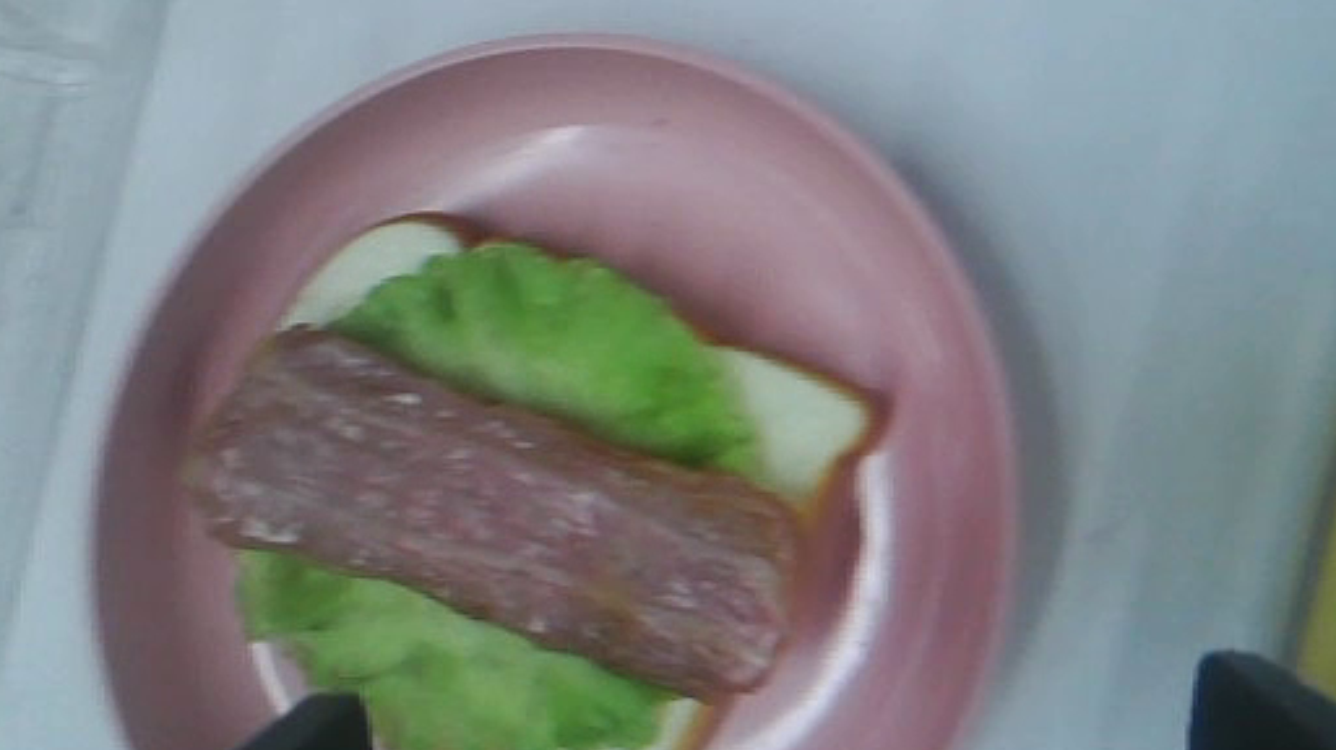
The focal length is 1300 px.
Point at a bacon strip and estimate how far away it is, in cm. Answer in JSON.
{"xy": [483, 503], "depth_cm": 27.8}
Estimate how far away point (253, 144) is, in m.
0.327
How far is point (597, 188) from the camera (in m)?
0.301
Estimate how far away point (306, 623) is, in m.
0.284
